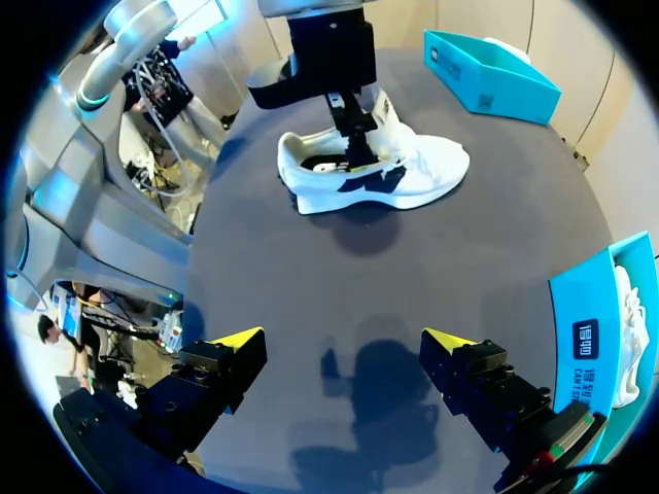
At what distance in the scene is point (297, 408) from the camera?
0.24 metres

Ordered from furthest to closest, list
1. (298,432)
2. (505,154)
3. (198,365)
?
(505,154) → (298,432) → (198,365)

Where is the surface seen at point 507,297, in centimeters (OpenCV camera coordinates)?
(23.1, 6.3, 23.8)

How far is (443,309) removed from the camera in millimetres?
254

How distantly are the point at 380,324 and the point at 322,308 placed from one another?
0.08 metres

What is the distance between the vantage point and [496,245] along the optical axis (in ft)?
0.87

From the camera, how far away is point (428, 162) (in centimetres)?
26.1

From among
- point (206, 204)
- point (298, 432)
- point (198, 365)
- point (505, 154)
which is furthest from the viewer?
point (206, 204)

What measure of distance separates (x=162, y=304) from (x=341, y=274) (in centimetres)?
79.4

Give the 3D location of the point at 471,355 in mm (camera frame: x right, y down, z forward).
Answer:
(54, 43, 73)

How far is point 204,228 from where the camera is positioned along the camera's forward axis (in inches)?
14.85

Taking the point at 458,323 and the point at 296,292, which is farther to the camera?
the point at 296,292

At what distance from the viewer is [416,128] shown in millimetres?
371

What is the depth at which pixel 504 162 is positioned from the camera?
12.27 inches

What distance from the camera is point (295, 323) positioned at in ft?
0.93

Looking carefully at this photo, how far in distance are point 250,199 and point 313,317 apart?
25.2 centimetres

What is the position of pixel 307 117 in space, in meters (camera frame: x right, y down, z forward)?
(-0.087, -0.325, 0.442)

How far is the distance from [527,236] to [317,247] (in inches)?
13.55

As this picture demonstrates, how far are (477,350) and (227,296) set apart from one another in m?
0.35

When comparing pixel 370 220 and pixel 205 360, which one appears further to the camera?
pixel 370 220

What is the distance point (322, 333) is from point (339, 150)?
0.26 meters

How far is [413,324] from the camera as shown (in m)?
0.26

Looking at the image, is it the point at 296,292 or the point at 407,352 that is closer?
the point at 407,352
